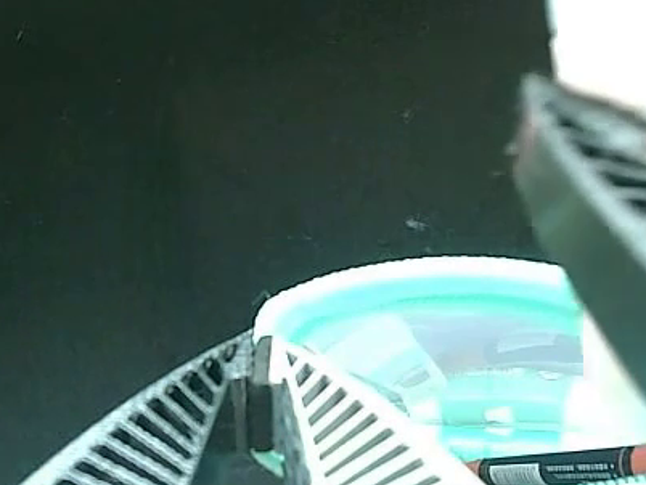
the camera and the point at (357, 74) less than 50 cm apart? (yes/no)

Yes.

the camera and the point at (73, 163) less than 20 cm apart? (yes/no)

No.

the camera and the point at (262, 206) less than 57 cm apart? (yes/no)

Yes.

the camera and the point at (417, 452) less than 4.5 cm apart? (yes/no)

No.

